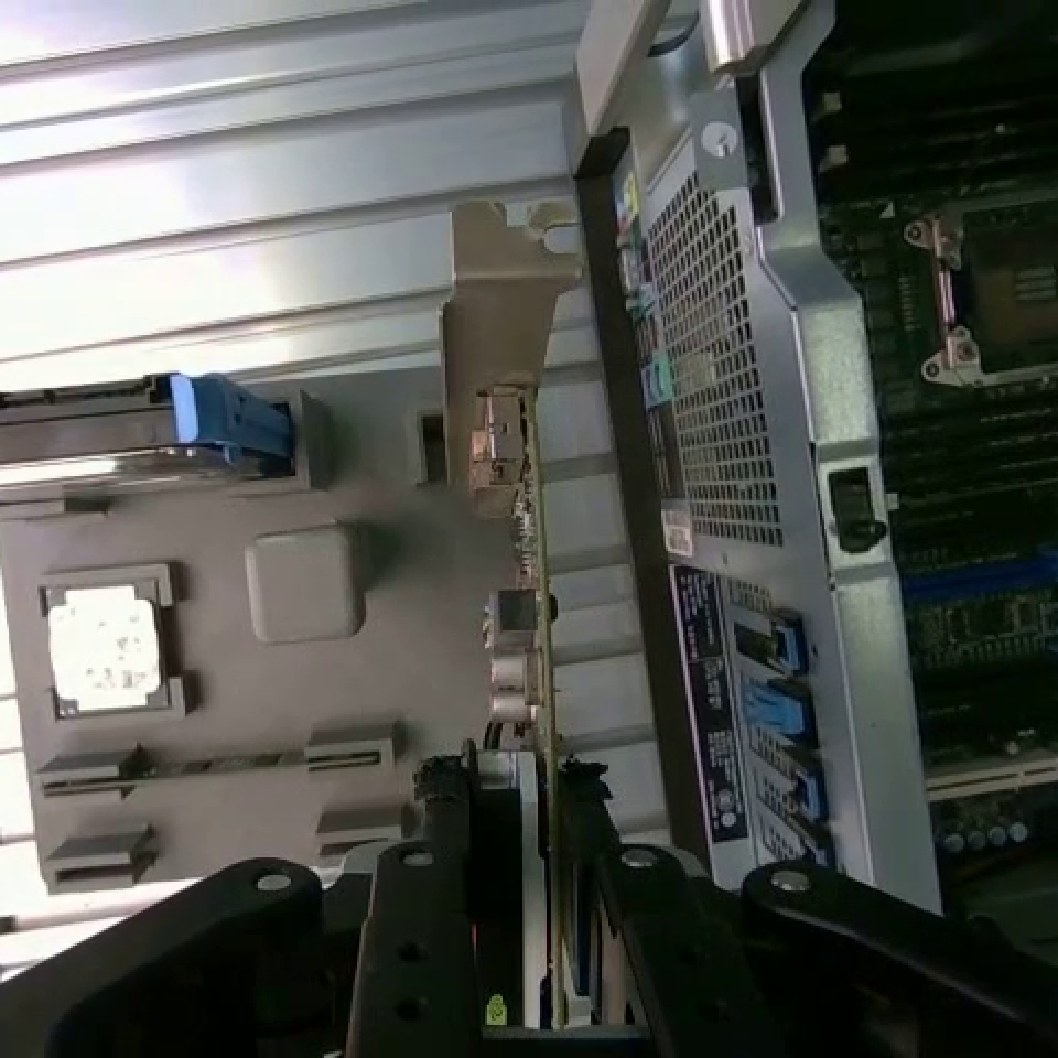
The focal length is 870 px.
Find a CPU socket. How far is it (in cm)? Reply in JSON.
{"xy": [1037, 287], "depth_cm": 35.0}
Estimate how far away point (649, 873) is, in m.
0.102
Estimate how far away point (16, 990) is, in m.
0.081
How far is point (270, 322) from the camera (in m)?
0.369
